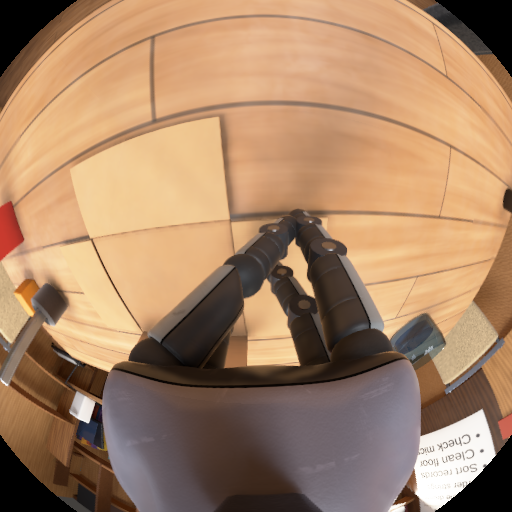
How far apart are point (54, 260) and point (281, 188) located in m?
0.379

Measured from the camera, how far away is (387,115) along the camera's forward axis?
11.2 centimetres

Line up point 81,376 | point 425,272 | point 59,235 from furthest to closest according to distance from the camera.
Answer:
point 81,376 > point 425,272 > point 59,235

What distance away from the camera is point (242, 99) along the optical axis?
11.4 cm

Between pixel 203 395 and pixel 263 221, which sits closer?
pixel 203 395

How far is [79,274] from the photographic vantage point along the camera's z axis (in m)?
0.195

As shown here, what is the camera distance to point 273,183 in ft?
0.505

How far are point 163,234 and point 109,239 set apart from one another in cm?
7.7

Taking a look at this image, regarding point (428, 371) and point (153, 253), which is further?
point (428, 371)

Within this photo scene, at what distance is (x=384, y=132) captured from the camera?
0.400 feet

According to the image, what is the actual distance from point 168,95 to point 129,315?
29.1cm

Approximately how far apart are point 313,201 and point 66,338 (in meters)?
0.782

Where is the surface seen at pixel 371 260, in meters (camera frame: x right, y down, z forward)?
(0.140, 0.005, 0.199)

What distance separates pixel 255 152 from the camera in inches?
5.49

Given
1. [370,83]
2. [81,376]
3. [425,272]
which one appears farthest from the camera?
[81,376]

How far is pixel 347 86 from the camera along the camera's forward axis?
0.102m

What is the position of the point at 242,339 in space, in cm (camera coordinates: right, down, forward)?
(-1.9, 12.0, 25.3)

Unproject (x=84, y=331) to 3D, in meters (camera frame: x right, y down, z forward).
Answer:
(-0.426, 0.188, 0.302)

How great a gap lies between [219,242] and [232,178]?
2.41 inches

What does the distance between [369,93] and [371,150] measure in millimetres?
58

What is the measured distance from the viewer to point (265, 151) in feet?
0.456

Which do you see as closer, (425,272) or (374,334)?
(374,334)

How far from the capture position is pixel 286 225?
0.107 metres
